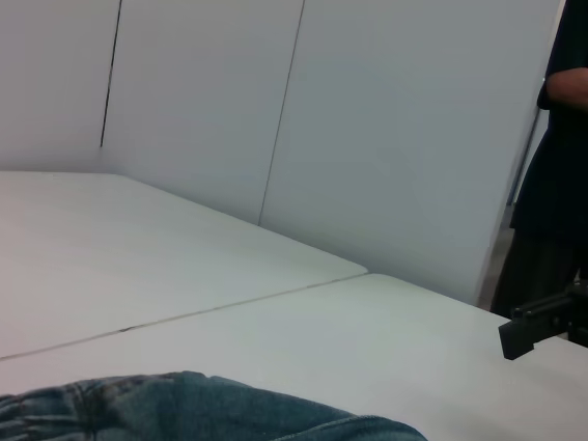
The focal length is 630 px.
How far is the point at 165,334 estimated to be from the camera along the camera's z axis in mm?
550

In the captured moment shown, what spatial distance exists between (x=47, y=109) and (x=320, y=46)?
1.630ft

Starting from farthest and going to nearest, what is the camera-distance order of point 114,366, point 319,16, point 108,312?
point 319,16 > point 108,312 > point 114,366

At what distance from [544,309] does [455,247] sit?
428 millimetres

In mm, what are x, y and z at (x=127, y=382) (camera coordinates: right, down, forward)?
(-72, 70, 273)

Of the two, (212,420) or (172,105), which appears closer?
(212,420)

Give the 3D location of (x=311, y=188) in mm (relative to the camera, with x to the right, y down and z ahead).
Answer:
(29, -53, 1041)

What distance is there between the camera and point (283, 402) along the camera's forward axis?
281mm

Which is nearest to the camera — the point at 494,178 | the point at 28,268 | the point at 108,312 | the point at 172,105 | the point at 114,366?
the point at 114,366

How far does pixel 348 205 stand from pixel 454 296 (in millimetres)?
215

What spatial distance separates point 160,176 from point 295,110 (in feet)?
1.032

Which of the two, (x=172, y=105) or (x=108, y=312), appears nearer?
(x=108, y=312)

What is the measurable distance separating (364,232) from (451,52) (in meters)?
0.291

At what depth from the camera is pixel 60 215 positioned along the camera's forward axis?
2.866 feet

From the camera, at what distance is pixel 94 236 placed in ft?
2.653

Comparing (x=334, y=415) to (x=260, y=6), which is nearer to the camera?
(x=334, y=415)

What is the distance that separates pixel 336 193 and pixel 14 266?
52.1 centimetres

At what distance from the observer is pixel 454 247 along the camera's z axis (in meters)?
0.910

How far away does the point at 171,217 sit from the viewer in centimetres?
100.0

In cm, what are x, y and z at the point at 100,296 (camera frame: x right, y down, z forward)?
(-18.7, 7.3, 60.6)

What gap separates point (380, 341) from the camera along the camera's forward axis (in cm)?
64.4

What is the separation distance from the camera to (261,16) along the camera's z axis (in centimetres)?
108.1

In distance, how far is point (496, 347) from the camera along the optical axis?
705 millimetres
